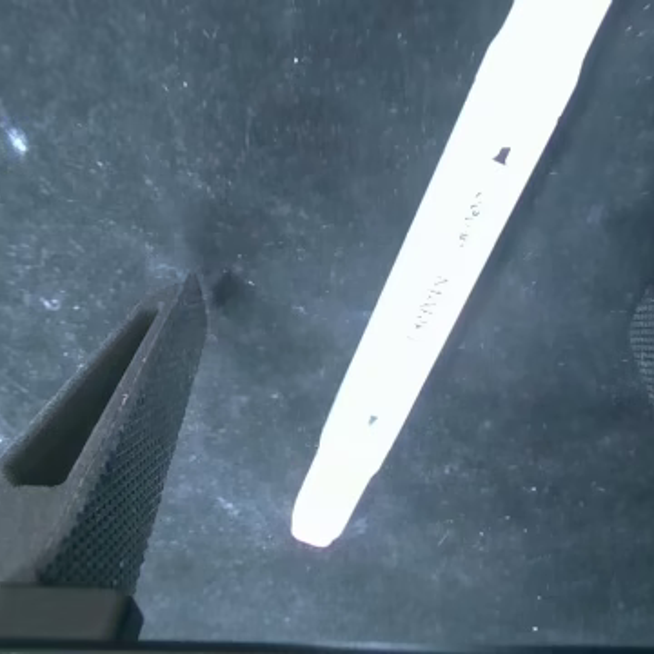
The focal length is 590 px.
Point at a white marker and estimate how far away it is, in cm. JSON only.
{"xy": [533, 60], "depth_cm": 9.6}
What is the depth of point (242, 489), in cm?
16.3
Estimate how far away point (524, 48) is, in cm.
9.6
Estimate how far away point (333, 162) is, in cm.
11.7
